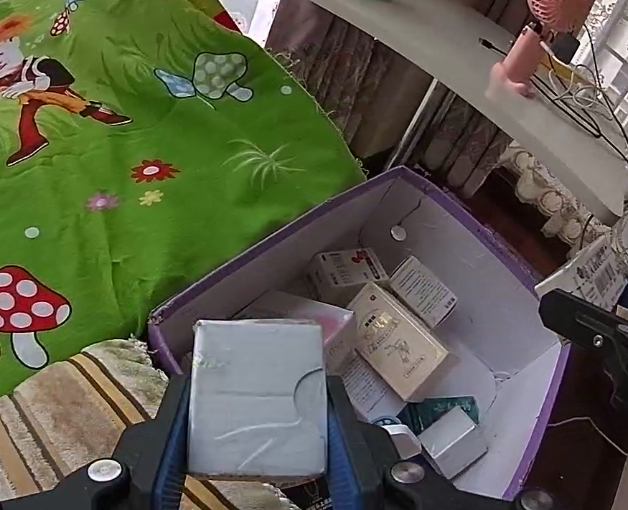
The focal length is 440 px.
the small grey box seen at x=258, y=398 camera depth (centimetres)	10.3
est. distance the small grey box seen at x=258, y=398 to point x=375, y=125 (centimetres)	132.2
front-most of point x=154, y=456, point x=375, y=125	point x=154, y=456
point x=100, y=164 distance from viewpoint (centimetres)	30.5
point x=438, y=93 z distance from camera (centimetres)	78.2
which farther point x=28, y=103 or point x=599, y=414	point x=599, y=414
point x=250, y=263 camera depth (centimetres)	30.1
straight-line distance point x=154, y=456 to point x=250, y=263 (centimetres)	22.5
